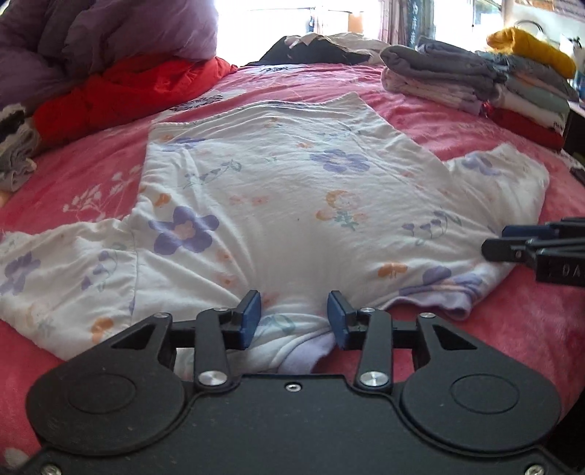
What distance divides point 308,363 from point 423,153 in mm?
235

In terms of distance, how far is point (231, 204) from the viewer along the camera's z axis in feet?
0.676

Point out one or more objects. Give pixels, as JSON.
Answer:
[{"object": "window", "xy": [255, 33]}]

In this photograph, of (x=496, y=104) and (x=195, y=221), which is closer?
(x=195, y=221)

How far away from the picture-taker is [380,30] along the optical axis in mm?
1692

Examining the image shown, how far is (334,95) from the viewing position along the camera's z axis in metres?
0.452

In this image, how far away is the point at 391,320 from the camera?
9.0 cm

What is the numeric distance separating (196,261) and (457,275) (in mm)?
174

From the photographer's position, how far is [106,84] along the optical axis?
0.414 m

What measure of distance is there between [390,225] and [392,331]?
0.117 meters

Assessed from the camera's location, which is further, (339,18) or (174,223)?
(339,18)

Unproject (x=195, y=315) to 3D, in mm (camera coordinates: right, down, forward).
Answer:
(-54, 43, 137)

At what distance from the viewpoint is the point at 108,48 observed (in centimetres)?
38.8

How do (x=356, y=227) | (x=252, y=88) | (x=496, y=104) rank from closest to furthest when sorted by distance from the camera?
1. (x=356, y=227)
2. (x=496, y=104)
3. (x=252, y=88)

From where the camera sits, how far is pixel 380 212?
0.645 feet

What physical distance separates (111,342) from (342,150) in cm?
25.7

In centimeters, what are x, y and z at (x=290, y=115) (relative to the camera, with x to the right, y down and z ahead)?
(-0.4, -15.5, 32.8)

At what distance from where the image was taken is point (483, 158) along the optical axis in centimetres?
25.5
